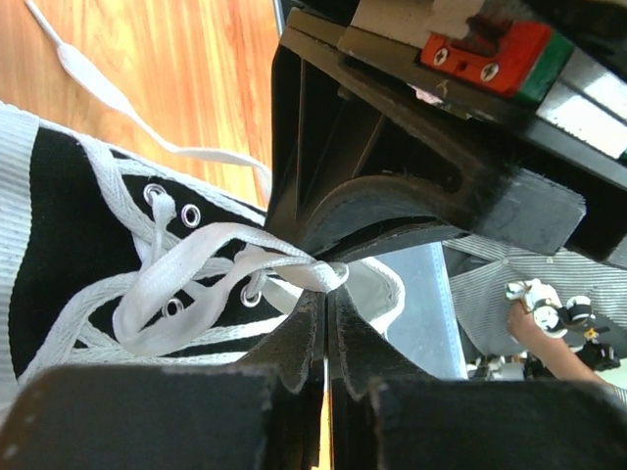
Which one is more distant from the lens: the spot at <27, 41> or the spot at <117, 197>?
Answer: The spot at <27, 41>
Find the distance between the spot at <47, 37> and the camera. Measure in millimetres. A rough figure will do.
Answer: 179 mm
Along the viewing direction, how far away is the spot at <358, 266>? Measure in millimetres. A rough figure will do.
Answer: 243 mm
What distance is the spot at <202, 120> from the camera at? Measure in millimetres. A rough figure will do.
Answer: 258 mm
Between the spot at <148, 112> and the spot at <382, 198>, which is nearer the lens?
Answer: The spot at <382, 198>
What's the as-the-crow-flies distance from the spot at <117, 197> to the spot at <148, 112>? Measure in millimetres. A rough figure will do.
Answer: 102 mm
